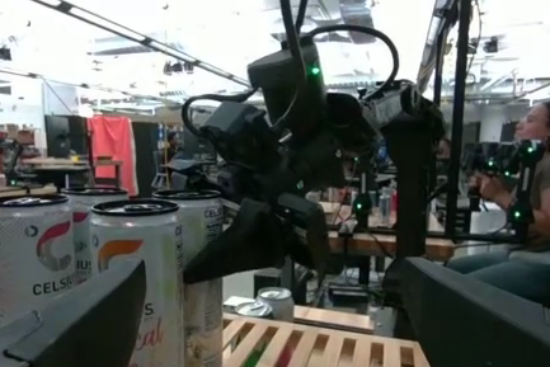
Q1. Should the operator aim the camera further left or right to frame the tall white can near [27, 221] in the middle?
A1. left

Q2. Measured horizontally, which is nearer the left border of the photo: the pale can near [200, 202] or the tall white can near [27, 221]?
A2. the tall white can

